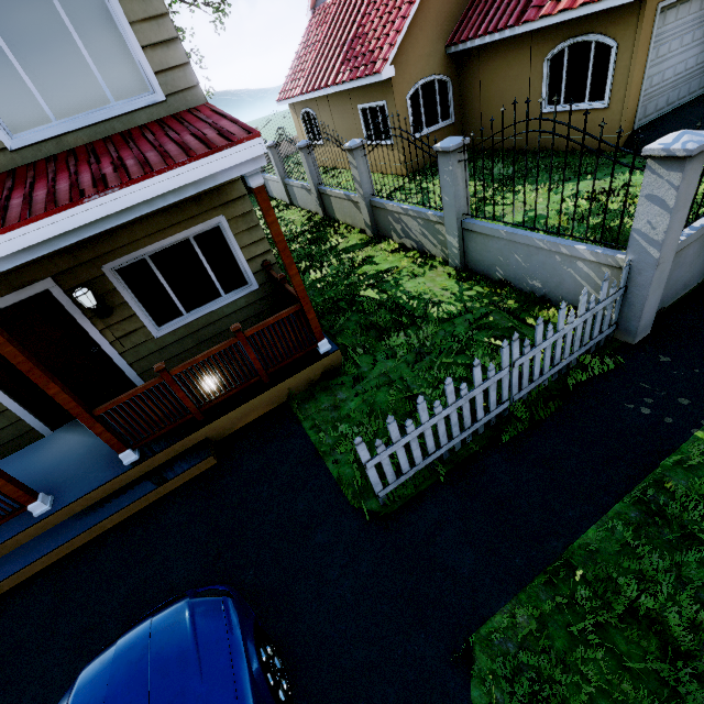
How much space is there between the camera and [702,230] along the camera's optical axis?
4547 mm

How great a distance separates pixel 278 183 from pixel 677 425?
15.4m

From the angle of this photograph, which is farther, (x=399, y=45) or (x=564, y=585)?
(x=399, y=45)

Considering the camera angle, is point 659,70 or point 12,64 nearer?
point 12,64

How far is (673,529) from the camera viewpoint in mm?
3166

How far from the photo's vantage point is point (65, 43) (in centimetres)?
422

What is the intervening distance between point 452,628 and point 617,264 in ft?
15.1

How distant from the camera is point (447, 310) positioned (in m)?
6.35

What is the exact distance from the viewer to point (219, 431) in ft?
17.5

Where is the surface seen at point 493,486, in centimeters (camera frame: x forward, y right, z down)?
(386, 155, 148)

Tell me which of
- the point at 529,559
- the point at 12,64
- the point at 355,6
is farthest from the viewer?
the point at 355,6

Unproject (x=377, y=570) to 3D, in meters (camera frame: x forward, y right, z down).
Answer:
(3.53, 0.26, 2.19)

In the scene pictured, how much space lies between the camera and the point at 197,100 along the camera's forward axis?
16.4ft

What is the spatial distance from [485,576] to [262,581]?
227 centimetres

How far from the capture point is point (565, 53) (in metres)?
9.66

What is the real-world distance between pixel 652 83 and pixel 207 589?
47.3 feet

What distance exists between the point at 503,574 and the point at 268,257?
19.0 feet

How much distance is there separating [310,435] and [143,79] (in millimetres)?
5291

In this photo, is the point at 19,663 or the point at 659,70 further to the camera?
the point at 659,70

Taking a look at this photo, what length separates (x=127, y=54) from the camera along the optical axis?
4.50 metres

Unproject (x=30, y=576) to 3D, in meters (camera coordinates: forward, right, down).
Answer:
(4.44, -4.06, 2.84)

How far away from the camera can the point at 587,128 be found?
1010 cm

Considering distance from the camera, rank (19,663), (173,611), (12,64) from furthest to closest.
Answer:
(12,64) > (19,663) > (173,611)
